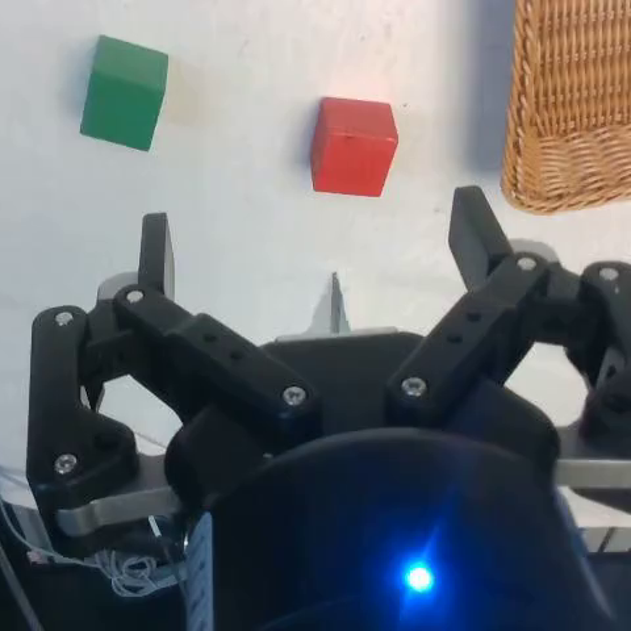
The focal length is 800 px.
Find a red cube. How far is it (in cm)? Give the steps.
Pixel: (354, 146)
Edges: (349, 195), (358, 101)
Span in the image = sqrt((358 - 349)^2 + (195 - 101)^2) = 94 px
Real span ≈ 6.7 cm
Depth = focal length * real span / span in the image = 800 * 6.7 / 94 = 57.0 cm
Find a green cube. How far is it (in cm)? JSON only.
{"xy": [125, 92], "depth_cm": 52.6}
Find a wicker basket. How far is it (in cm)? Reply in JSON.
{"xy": [565, 107], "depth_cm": 56.4}
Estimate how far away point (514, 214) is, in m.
0.649
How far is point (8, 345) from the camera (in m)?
0.778
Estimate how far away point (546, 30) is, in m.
0.525
